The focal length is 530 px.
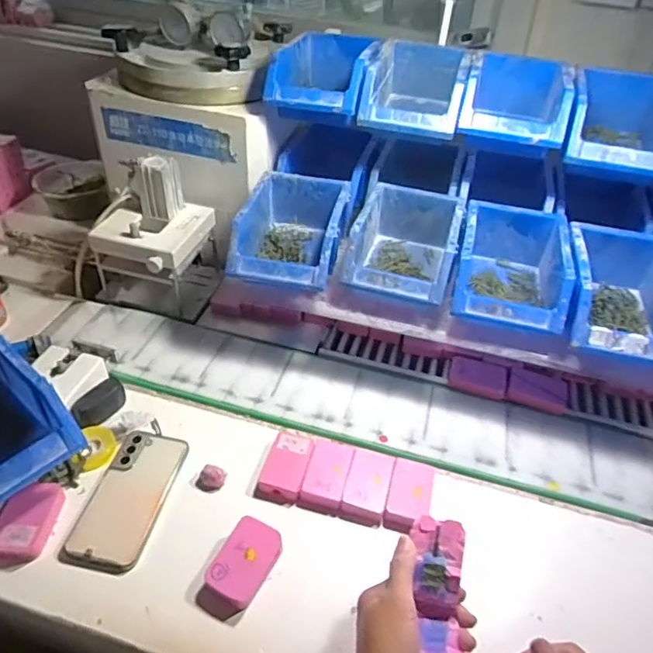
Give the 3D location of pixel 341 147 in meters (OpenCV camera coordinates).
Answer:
(0.029, -0.338, 1.010)

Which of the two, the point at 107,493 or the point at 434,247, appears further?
the point at 434,247

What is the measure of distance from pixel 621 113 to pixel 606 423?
441 millimetres

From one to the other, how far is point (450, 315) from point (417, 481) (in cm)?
18.5

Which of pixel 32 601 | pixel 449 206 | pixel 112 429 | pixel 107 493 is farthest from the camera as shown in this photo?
pixel 449 206

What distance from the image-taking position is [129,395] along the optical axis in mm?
649

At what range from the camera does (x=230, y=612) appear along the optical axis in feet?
1.574

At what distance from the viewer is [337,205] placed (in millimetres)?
676

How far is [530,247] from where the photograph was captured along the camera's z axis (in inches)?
26.55

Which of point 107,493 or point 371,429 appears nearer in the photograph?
point 107,493

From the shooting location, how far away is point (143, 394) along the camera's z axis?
651mm

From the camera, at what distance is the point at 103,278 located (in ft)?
2.551

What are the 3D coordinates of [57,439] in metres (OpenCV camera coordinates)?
(-0.255, 0.107, 0.507)

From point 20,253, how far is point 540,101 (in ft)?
2.696

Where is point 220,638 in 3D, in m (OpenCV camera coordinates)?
(-0.092, 0.271, 0.464)

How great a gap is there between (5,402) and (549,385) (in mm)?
613

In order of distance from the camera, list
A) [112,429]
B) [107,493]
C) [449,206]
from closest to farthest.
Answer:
1. [107,493]
2. [112,429]
3. [449,206]

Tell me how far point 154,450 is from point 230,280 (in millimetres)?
214

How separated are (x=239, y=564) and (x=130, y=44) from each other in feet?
2.381

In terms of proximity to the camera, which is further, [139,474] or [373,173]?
[373,173]

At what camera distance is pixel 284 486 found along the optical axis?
0.559 metres

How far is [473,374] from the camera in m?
0.673

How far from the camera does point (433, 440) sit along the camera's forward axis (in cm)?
61.0
